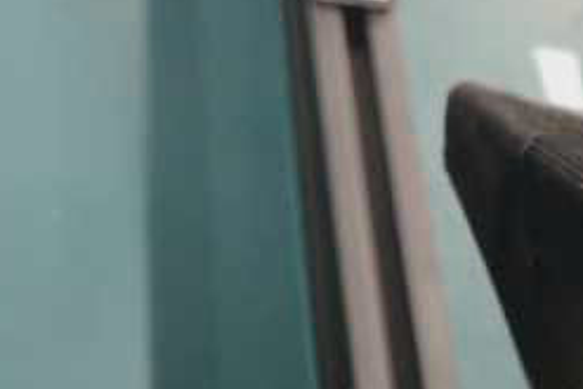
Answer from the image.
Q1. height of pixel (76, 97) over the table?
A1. 0.0 inches.

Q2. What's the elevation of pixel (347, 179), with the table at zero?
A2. 1.4 inches.

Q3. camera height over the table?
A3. 10.0 inches.

